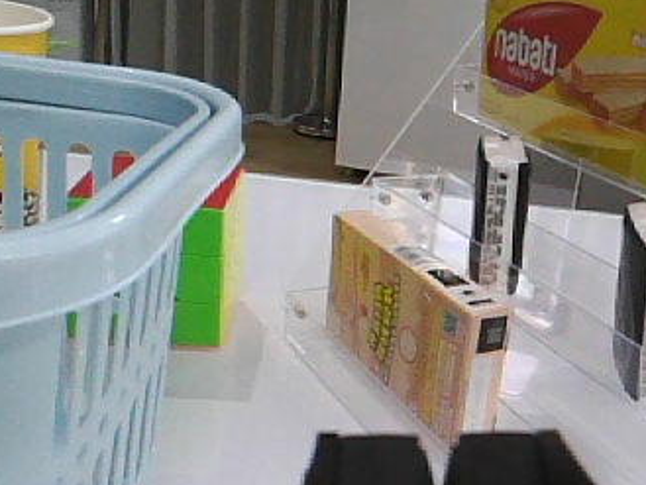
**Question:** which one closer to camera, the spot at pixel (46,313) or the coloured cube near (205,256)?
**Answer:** The spot at pixel (46,313)

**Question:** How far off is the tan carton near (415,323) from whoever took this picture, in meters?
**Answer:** 0.499 meters

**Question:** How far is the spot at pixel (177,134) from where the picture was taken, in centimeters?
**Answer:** 34.6 centimeters

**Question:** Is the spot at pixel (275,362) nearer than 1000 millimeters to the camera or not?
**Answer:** Yes

